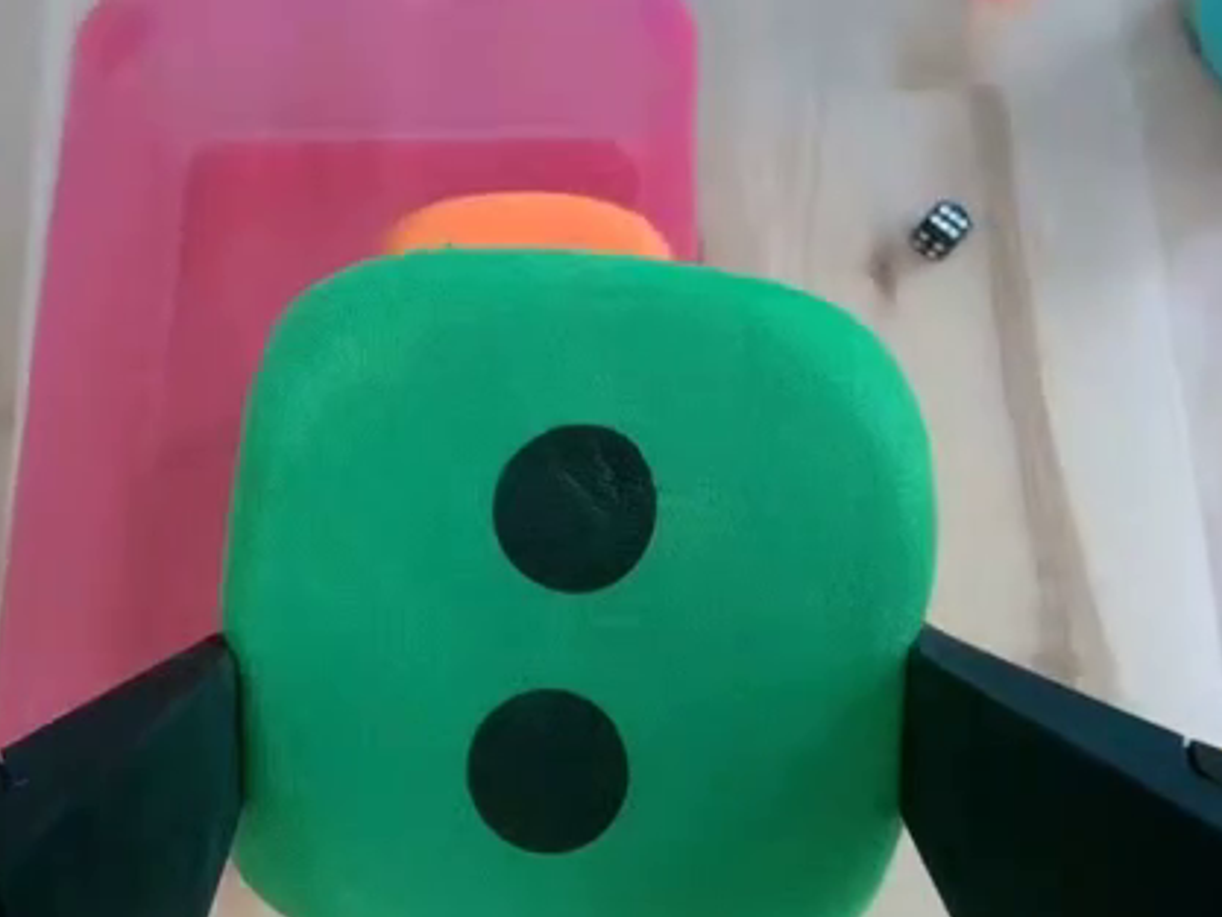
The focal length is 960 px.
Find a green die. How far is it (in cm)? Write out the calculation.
Position in the image: (578, 572)
Edge pixels: (225, 581), (901, 659)
Span in pixels = √((901 - 225)² + (659 - 581)²) = 680 px
Physical span ≈ 7.0 cm
Depth = focal length · physical span / span in pixels = 960 · 7.0 / 680 = 9.9 cm
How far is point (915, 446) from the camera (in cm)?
9.9
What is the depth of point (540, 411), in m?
0.099
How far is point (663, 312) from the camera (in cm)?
9.9
